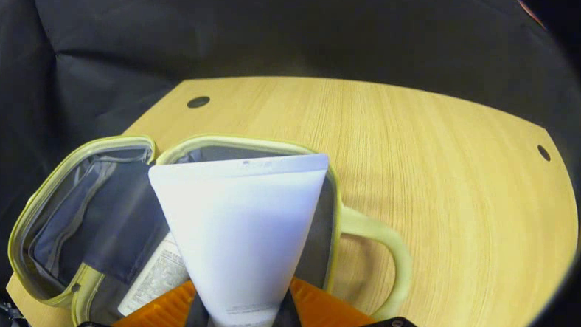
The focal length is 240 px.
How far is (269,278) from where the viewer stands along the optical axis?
8.9 centimetres

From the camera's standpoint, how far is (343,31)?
37.2 centimetres

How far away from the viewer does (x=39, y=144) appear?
42.8 centimetres

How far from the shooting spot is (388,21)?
12.80 inches

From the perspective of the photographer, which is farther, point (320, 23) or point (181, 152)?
point (320, 23)

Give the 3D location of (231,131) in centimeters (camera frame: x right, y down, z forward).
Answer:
(-10.1, -6.4, 40.5)

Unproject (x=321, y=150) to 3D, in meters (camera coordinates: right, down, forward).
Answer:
(0.047, -0.021, 0.358)

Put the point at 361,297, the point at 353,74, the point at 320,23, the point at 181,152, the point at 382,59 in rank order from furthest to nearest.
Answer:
1. the point at 353,74
2. the point at 382,59
3. the point at 320,23
4. the point at 181,152
5. the point at 361,297

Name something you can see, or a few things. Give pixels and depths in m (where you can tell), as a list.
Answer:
- white tube (237, 235): 0.075 m
- wooden bench (450, 196)
- suitcase (237, 149): 0.279 m
- white bottle (152, 274)

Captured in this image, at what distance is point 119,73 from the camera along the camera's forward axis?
0.497 metres

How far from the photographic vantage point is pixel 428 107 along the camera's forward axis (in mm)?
436

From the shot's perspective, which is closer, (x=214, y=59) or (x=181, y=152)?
(x=181, y=152)

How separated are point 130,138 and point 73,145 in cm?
59.8

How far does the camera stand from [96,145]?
306 millimetres

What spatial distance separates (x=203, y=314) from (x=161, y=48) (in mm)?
600

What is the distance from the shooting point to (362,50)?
0.403 m

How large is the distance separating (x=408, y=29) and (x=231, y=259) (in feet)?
1.544

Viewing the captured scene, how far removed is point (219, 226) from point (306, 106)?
405 mm
